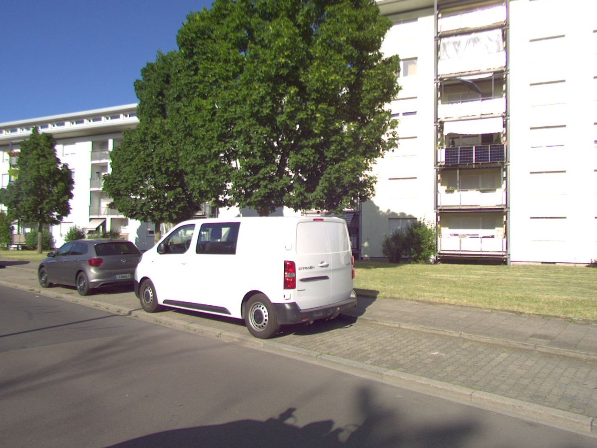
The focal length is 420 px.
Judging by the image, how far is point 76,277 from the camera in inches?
444

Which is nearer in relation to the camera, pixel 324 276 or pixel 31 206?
pixel 324 276

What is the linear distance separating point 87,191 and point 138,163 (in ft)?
84.8

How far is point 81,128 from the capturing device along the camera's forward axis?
42384mm

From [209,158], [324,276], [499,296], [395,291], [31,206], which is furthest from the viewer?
[31,206]

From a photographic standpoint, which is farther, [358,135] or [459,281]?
[358,135]

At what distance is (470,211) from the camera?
2620 cm

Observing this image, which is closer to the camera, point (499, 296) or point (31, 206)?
point (499, 296)

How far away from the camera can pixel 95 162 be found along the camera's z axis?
4372 centimetres

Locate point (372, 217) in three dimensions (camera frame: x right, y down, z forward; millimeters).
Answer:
(5315, -435, 30150)

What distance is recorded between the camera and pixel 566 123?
2558cm

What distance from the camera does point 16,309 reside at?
8.97 metres

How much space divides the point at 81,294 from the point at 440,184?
23.6 m

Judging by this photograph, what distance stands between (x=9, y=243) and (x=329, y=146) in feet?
132

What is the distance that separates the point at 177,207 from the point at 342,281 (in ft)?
58.2

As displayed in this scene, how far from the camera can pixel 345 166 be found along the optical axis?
13.6m

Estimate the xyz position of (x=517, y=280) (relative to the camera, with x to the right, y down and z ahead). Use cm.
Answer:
(694, 175, 1332)

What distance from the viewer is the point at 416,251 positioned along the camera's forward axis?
23.0m

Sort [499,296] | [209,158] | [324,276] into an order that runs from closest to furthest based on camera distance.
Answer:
[324,276] < [499,296] < [209,158]

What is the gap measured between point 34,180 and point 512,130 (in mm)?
31201

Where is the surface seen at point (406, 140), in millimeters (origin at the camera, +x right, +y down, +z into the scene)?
(7630, -5739, 29603)

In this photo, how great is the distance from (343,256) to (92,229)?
135 feet

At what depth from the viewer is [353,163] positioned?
1337 centimetres
